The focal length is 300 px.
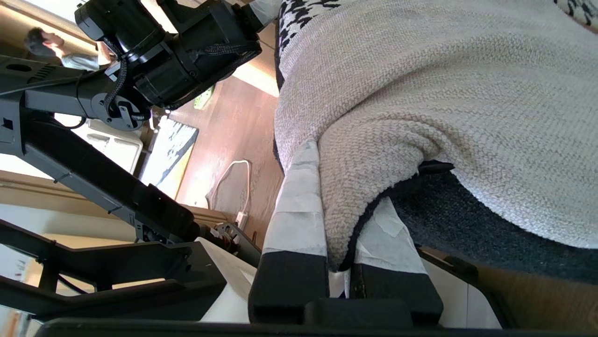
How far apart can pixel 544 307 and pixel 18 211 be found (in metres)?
1.800

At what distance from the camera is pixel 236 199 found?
5.938 feet

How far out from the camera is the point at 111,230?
1.348m

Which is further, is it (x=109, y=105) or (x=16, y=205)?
(x=16, y=205)

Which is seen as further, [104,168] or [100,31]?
[104,168]

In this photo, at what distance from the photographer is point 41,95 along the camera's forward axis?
0.391 metres

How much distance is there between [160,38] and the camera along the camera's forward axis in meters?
0.330

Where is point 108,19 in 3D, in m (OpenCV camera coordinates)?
(-0.204, -0.160, 0.315)

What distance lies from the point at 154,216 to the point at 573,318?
86.9 centimetres

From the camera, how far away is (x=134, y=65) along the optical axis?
13.42 inches

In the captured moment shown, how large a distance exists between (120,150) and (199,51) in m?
3.724

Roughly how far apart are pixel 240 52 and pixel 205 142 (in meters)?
2.246

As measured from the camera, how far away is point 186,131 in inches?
113.29

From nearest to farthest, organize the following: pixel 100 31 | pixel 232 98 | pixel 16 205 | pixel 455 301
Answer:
pixel 100 31, pixel 455 301, pixel 16 205, pixel 232 98

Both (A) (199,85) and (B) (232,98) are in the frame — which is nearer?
(A) (199,85)

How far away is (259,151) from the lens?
1738 millimetres

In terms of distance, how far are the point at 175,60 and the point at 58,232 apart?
4.539 feet

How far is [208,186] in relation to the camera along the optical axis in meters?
2.180

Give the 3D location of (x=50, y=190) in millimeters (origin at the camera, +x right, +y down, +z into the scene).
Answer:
(-1064, 86, 1260)

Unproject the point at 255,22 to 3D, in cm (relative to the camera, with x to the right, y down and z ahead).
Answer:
(-5.0, -16.1, 32.7)

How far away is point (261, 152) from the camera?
1719mm

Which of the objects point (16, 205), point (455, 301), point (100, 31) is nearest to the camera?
point (100, 31)

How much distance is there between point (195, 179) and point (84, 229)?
3.676ft
